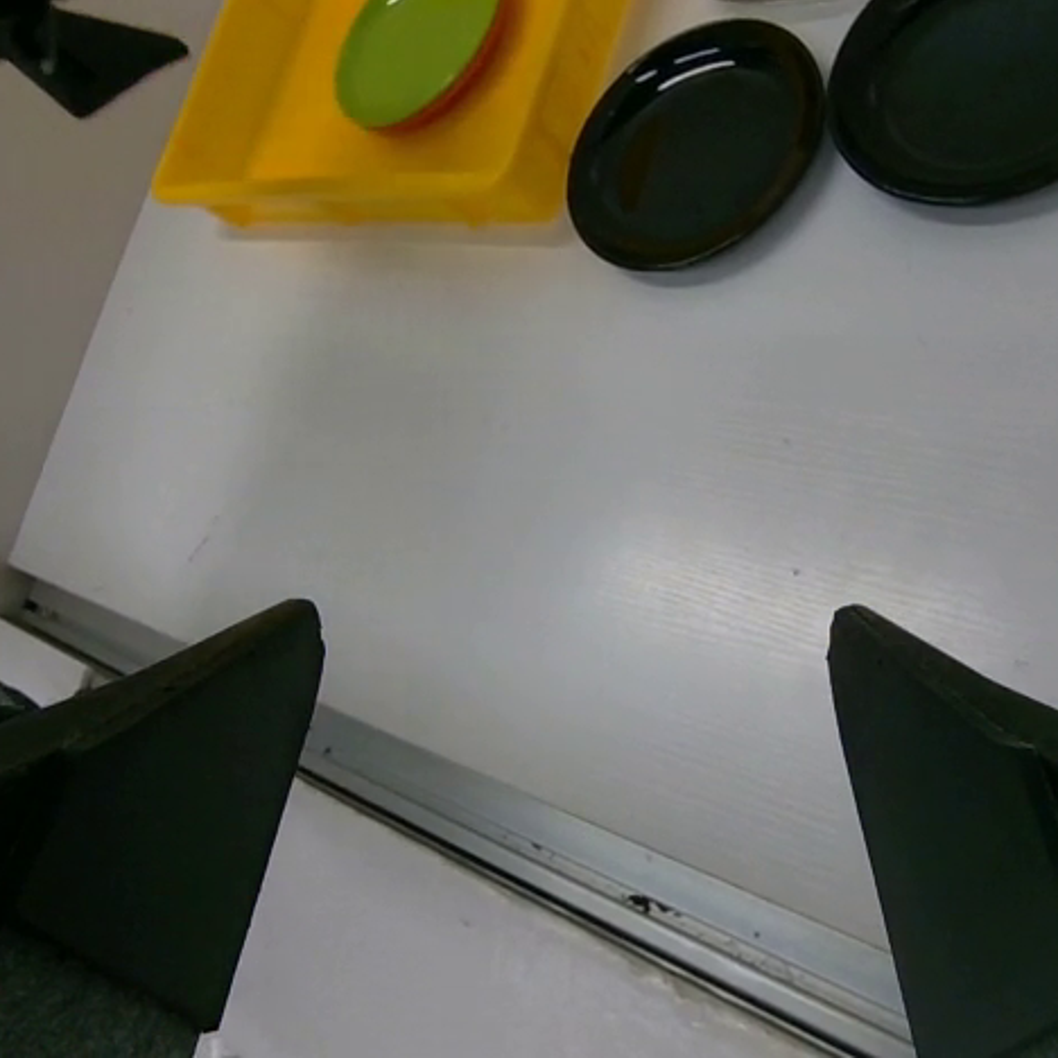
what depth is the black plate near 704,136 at 481 mm.
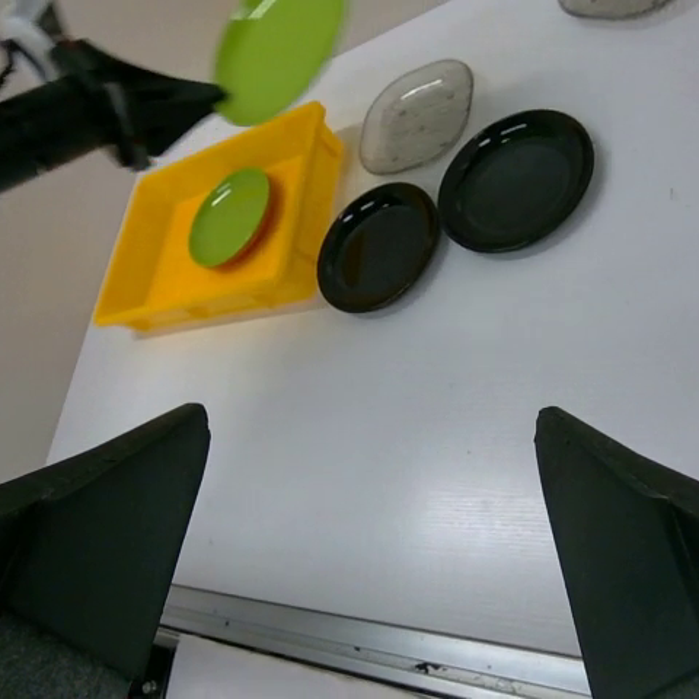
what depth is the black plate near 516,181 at 532 mm.
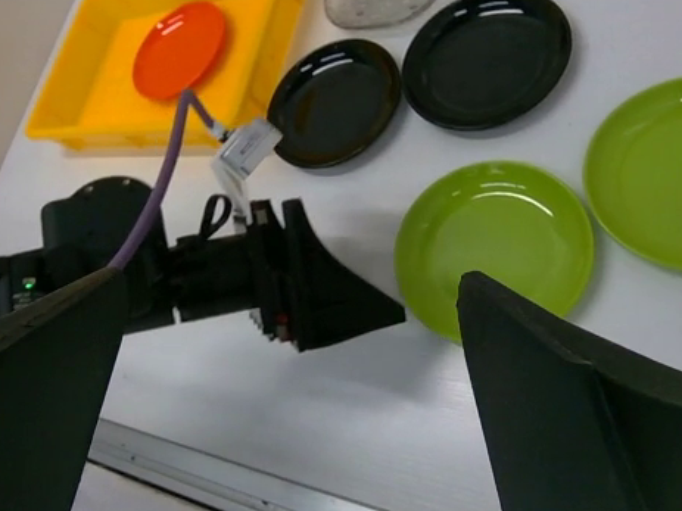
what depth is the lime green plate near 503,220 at 461 mm.
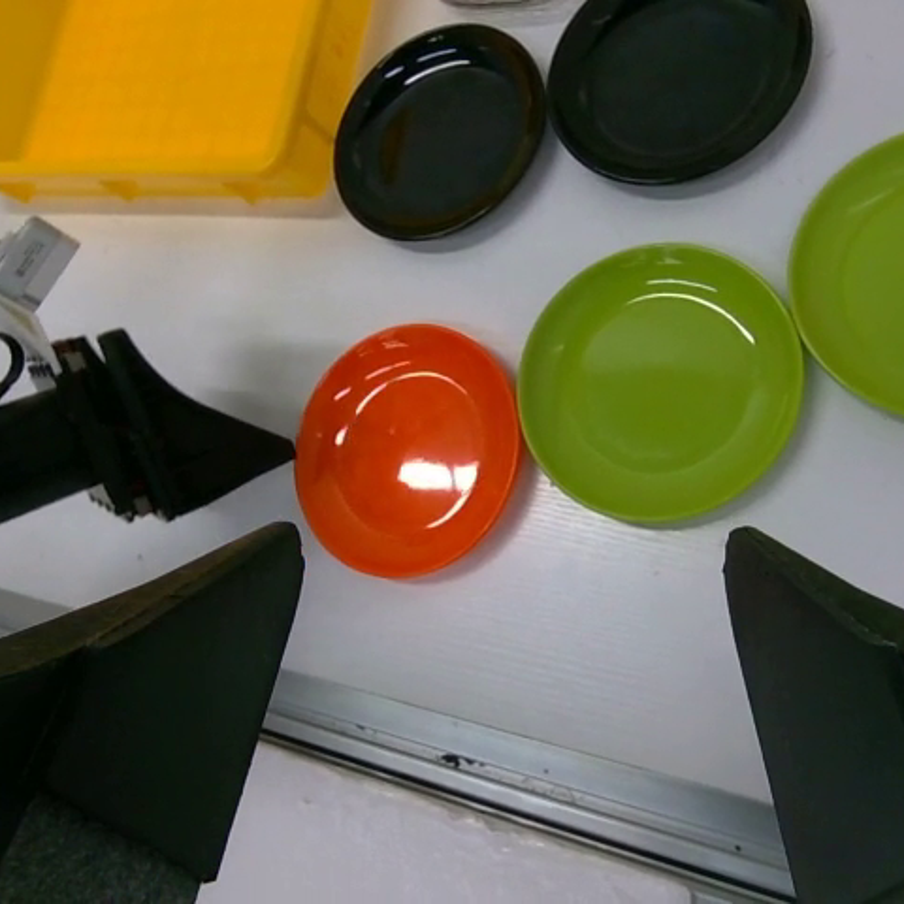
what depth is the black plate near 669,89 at 428 mm.
